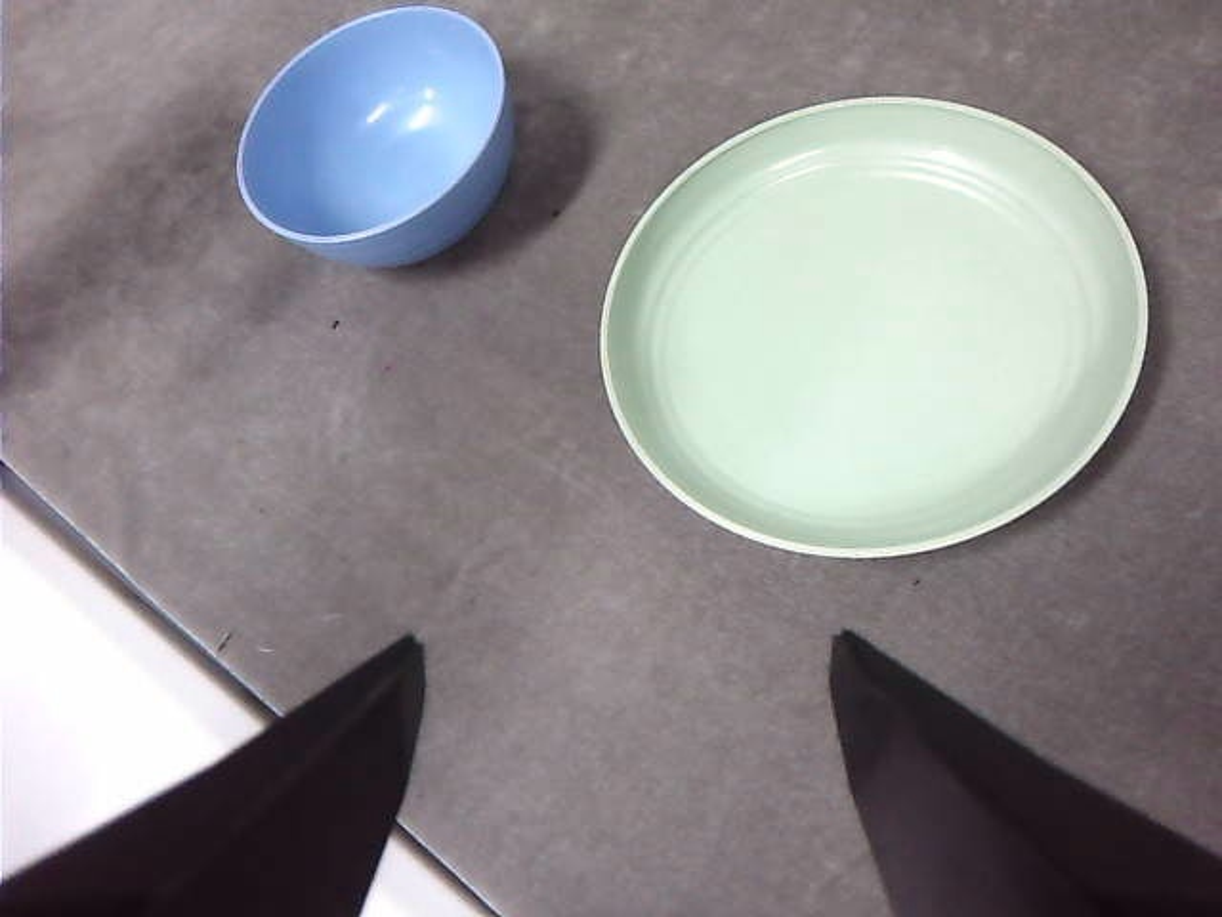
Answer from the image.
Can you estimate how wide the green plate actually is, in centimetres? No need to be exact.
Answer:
I'd put it at 20 cm.
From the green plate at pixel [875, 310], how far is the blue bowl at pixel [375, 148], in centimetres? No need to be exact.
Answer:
Looks like 28 cm.
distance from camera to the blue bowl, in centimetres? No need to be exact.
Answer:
Roughly 46 cm from the viewpoint.
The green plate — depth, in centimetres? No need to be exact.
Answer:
The depth is 35 cm.
